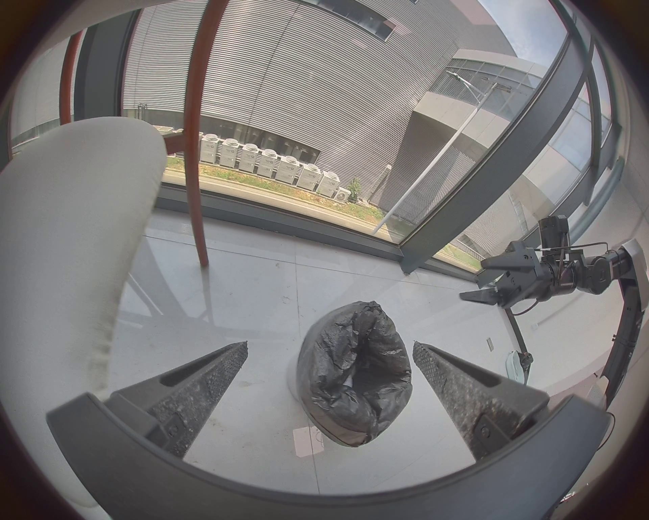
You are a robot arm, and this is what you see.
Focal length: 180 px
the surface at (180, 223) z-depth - 52 cm
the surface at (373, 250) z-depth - 90 cm
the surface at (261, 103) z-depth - 41 cm
